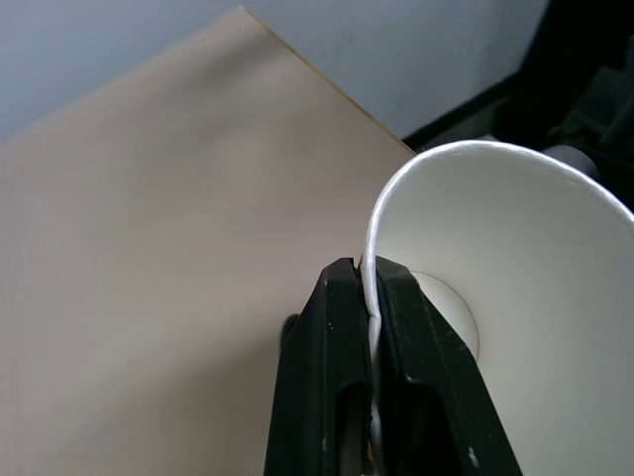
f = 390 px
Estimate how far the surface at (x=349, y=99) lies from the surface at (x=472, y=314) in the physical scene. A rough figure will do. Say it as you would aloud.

thirty-one centimetres

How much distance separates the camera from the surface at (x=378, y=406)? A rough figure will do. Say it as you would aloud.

six centimetres

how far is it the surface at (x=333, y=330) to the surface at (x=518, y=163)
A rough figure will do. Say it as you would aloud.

six centimetres

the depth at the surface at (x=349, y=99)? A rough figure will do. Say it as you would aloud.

forty centimetres

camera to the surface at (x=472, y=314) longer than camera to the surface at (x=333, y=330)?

yep

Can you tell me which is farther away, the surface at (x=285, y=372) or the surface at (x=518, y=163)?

the surface at (x=518, y=163)

